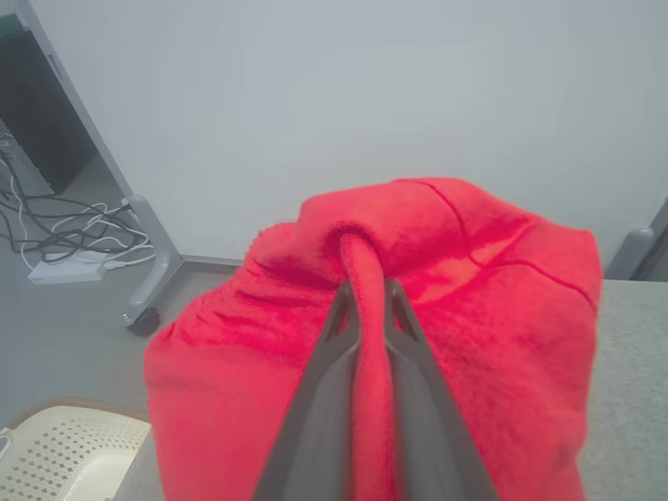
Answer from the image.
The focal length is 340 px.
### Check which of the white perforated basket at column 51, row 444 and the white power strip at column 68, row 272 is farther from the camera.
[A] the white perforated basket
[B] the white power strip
B

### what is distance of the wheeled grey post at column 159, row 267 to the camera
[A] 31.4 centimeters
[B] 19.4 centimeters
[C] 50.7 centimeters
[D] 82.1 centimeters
D

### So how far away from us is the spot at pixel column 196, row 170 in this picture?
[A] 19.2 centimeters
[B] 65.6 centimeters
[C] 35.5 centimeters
B

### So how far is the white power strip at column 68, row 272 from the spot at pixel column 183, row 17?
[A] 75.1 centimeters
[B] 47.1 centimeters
A

